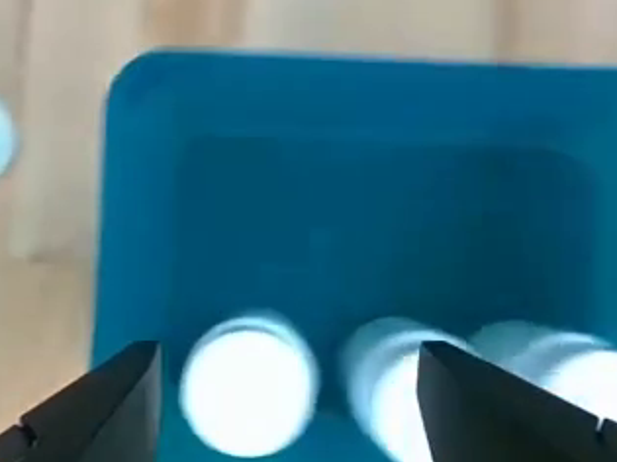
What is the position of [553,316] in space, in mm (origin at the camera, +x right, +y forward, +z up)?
(93, 254, -33)

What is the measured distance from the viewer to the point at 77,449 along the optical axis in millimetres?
66

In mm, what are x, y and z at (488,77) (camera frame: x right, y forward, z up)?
(55, 208, 47)

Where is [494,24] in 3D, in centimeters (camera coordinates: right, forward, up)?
(7.2, 26.3, 8.0)

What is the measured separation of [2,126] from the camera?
0.791 feet

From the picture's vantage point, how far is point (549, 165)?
0.848 feet

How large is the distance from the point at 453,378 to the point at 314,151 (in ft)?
0.56

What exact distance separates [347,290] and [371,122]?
0.215 feet

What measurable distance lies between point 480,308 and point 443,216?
3.8 cm

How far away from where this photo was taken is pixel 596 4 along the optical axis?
0.27 m

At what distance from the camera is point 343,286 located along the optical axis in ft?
0.83

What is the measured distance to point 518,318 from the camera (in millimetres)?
253

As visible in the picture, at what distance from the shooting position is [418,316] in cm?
25.2

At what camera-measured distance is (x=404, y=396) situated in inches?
6.97

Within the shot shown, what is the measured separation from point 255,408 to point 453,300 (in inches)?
4.22

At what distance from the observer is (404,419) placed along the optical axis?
177 mm

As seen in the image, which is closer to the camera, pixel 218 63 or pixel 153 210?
pixel 218 63

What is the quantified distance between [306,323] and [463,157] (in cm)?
8.9

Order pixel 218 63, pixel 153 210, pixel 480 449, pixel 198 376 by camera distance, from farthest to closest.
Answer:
pixel 153 210 → pixel 218 63 → pixel 198 376 → pixel 480 449

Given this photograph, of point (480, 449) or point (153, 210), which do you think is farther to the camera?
point (153, 210)

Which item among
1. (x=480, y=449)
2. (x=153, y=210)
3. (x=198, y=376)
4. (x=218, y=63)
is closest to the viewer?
(x=480, y=449)

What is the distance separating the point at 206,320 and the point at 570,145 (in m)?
0.16

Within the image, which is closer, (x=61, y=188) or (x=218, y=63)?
(x=218, y=63)
